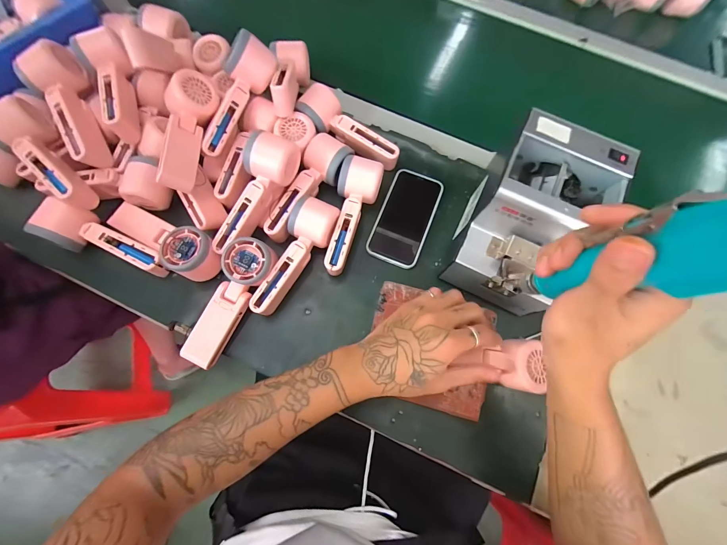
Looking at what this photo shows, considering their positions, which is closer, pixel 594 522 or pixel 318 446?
pixel 594 522

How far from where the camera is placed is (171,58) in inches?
16.73

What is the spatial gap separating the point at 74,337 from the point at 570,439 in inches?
32.63

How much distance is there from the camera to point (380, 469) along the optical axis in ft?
1.804

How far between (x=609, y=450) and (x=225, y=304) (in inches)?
15.81

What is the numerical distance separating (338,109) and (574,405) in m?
0.452

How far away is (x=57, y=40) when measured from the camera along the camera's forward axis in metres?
0.412

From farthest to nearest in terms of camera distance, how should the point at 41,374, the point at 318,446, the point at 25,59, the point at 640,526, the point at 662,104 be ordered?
the point at 662,104
the point at 41,374
the point at 318,446
the point at 25,59
the point at 640,526

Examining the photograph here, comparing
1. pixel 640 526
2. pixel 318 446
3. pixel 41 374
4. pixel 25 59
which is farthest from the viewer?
pixel 41 374

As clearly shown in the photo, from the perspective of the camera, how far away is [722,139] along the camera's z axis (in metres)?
0.898

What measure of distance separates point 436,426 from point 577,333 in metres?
0.227

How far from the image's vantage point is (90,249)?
417 millimetres

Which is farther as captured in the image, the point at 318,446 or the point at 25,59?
the point at 318,446

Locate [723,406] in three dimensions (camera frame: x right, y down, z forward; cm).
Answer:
(45.2, 16.8, 38.9)

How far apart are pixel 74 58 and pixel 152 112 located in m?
0.101

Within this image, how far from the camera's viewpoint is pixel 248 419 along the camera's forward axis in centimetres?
29.7

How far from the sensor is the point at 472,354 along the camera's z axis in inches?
13.76

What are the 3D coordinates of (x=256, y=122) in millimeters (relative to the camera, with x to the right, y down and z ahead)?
(-152, -214, 442)

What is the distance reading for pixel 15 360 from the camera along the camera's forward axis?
54.0 centimetres

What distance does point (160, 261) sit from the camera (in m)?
0.380

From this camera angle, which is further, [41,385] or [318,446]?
[41,385]

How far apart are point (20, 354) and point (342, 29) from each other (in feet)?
4.648

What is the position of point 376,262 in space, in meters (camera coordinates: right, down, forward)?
(0.018, -0.014, 0.438)
